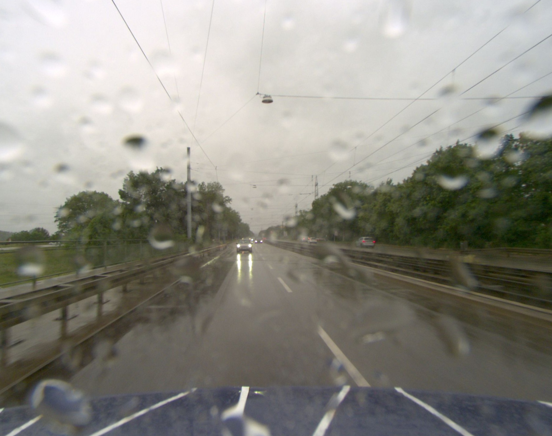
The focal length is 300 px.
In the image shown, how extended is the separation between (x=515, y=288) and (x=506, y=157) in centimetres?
2827

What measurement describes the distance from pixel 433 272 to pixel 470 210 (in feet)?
75.2

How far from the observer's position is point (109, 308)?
246 inches

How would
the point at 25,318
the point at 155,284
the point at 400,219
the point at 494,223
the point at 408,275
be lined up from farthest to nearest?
the point at 400,219, the point at 494,223, the point at 408,275, the point at 155,284, the point at 25,318

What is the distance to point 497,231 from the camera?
29546mm

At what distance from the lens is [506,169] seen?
111 ft

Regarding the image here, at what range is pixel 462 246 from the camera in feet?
91.2

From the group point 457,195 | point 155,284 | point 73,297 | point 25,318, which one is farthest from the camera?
point 457,195

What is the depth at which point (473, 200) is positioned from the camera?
108ft

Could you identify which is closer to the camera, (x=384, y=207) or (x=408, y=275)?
(x=408, y=275)

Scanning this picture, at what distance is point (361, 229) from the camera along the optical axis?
6413cm

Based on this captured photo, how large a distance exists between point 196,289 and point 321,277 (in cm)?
459

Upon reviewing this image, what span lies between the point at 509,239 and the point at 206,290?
29918 millimetres

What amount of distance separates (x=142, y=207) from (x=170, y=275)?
86.3 feet

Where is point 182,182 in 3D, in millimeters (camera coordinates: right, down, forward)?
(-14819, -5440, 44984)

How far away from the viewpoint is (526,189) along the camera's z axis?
28.1 metres

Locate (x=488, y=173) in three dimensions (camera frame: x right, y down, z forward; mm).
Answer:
(20892, -4341, 32536)

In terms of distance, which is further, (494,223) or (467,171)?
(467,171)

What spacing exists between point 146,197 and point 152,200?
1.46 meters

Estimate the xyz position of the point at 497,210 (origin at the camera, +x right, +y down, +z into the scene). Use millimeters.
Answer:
(19578, -514, 28976)

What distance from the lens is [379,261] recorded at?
54.5ft

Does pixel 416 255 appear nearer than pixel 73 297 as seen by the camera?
No

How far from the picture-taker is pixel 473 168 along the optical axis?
38.6 m
